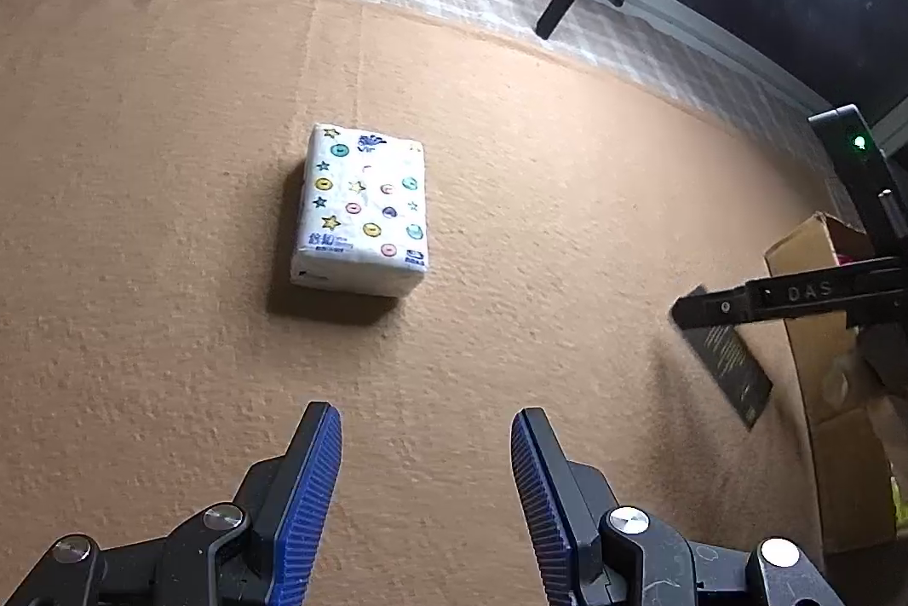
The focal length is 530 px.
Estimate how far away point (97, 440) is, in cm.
16.2
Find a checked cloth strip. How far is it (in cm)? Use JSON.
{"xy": [636, 55], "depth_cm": 45.5}
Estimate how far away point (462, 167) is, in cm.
28.8
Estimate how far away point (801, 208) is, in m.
0.451
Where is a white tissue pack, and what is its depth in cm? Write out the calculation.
Pixel: (363, 208)
Edge pixels: (300, 202), (426, 221)
Apparent span = √((426 − 300)² + (221 − 202)²) = 127 px
Physical span ≈ 5.4 cm
Distance from the camera = focal length × physical span / apparent span = 530 × 5.4 / 127 = 22.5 cm
